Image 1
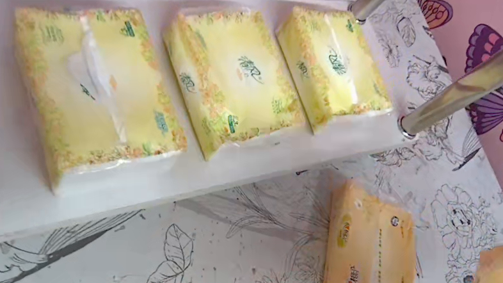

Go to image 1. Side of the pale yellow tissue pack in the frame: left.
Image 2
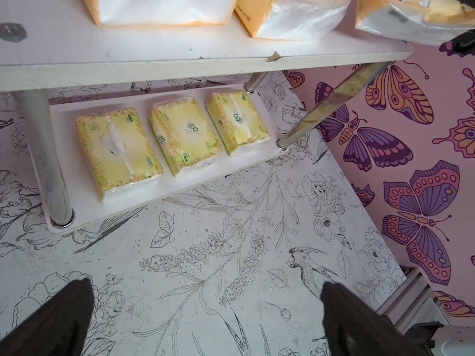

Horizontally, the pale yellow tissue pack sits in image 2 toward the left.
